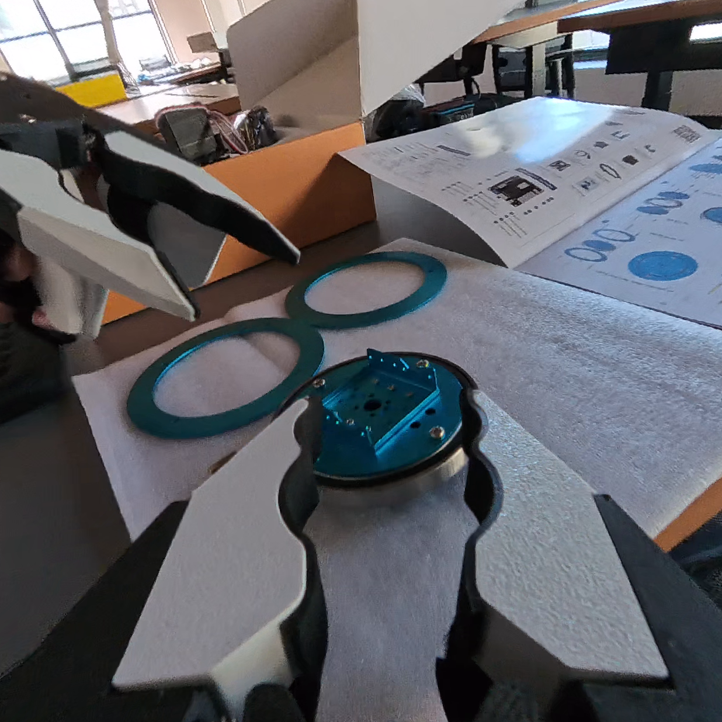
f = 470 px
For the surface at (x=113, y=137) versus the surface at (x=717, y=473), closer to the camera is the surface at (x=717, y=473).
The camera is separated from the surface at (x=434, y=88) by 140.8 in.
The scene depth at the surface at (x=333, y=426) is 7.6 in.
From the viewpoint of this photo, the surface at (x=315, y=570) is 3.0 in away.
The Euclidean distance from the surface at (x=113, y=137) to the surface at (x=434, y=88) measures 149.5 in.
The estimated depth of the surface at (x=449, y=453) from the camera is 6.8 in.
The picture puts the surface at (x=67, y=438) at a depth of 11.0 in.
